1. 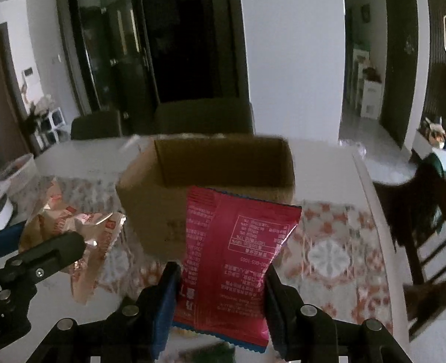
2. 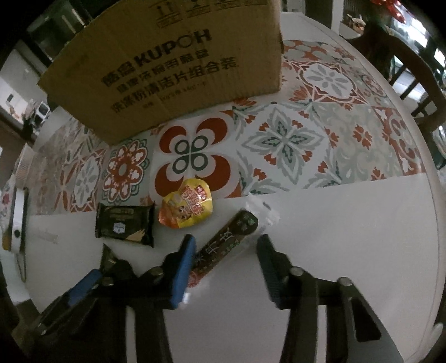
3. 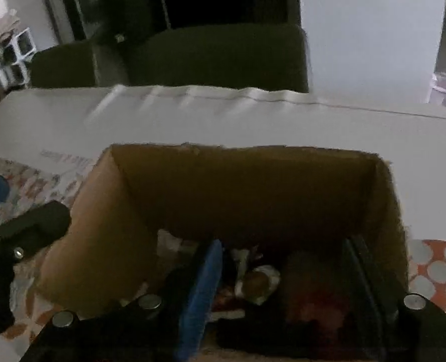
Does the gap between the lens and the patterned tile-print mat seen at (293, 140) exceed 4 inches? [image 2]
Yes.

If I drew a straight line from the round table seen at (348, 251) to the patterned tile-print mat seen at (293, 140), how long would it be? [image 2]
approx 4.3 inches

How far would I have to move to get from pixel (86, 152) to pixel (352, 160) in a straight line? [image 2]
I get 14.6 inches.

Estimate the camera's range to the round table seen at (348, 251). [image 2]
Estimated at 4.2 inches.

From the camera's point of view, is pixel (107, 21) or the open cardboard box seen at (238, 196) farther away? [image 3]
pixel (107, 21)

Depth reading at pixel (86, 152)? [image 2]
Looks like 8.5 inches.

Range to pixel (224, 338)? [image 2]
It's about 4.1 inches away.

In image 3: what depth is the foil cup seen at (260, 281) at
Somewhere near 11.1 inches.

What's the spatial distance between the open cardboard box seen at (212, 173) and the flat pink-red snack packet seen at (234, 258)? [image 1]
About 12.6 inches, straight-line.

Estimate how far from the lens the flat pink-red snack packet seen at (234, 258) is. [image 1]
I'd estimate 3.7 inches.

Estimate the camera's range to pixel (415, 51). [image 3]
It's 39.9 inches away.

